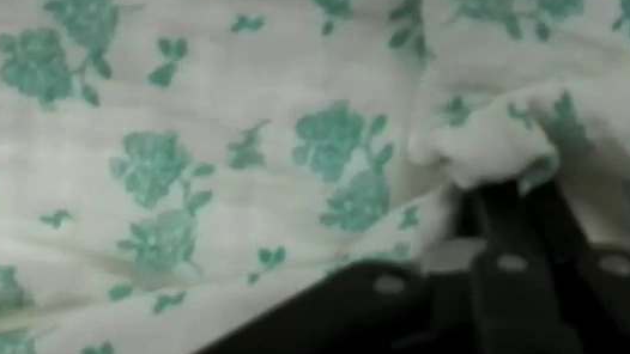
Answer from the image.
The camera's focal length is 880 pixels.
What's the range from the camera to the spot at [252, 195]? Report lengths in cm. 16.7 cm
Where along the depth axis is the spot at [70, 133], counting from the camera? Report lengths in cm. 16.6 cm
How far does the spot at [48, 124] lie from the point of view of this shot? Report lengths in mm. 165 mm
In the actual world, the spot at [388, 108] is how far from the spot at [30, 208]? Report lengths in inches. 2.8 in
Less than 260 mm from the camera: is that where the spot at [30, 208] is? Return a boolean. true
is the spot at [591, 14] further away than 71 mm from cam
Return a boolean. true
